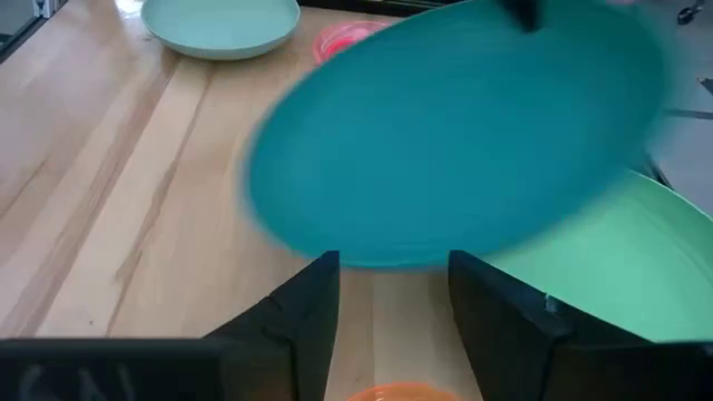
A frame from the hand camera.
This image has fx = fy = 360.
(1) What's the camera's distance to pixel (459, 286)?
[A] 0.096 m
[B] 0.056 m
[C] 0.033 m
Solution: A
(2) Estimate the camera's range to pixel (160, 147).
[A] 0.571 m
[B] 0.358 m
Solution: B
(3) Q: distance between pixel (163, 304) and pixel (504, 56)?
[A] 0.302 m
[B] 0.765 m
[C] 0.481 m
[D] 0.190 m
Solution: A
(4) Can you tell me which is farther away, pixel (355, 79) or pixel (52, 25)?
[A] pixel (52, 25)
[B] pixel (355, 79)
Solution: A
